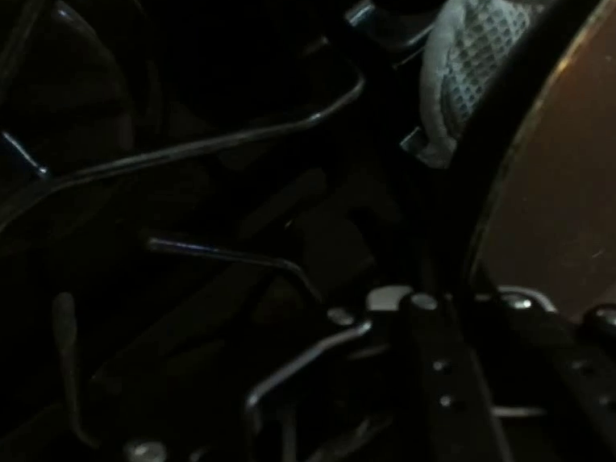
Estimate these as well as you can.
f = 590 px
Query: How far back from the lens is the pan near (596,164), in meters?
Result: about 0.185m
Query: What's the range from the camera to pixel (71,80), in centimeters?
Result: about 18.6cm
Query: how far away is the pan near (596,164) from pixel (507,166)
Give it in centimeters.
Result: about 7.6cm
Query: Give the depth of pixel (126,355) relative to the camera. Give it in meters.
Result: about 0.255m
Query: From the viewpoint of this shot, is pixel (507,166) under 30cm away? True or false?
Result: true
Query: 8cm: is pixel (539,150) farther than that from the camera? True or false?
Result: true
